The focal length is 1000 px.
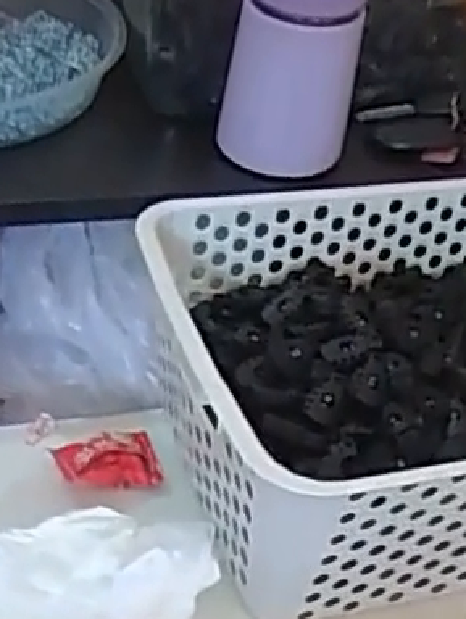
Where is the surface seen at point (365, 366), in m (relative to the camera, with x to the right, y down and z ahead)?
(0.061, 0.027, 0.465)

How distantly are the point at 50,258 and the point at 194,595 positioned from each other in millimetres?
249

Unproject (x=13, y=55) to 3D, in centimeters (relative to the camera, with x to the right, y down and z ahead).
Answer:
(-13.9, -16.1, 63.4)

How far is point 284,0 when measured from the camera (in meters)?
0.543

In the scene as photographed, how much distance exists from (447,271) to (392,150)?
0.086 meters

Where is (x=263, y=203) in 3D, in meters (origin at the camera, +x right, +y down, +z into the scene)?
(0.016, -0.057, 0.545)

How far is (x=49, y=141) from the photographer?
1.999 ft

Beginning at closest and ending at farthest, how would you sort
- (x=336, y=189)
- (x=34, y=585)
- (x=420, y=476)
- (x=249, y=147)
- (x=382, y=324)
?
(x=420, y=476) → (x=34, y=585) → (x=382, y=324) → (x=336, y=189) → (x=249, y=147)

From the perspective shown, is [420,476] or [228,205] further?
[228,205]

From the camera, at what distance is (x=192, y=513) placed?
48.8cm

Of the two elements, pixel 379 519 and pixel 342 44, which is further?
pixel 342 44

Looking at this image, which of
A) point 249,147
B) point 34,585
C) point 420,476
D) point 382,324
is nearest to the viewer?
point 420,476

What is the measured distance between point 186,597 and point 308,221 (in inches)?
8.90

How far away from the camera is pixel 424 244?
0.597 metres

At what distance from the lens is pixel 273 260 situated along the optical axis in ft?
1.850

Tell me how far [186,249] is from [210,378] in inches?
5.47

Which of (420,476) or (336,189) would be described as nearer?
(420,476)

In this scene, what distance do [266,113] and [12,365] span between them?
0.217 meters

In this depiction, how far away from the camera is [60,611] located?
43.9 cm

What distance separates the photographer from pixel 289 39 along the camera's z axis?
21.94 inches

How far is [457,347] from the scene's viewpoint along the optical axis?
55.2cm

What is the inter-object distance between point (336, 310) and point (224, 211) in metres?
0.083

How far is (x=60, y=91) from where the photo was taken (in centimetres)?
59.3
